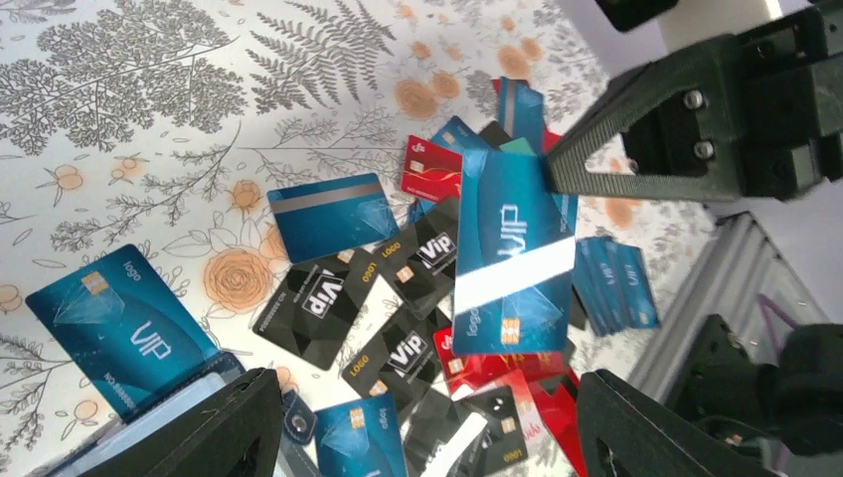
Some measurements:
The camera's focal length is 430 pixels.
### Determine how far the end effector tips are from the blue card @ column 125, row 323.
21.1 centimetres

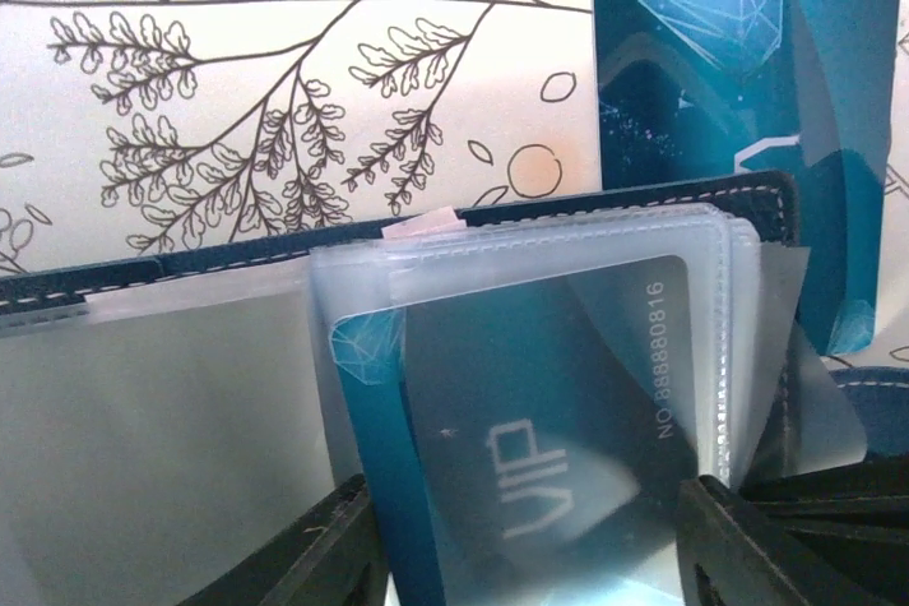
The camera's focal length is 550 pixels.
### Determine how far the end effector tips are from the card holder @ column 621, row 204.
5.3 centimetres

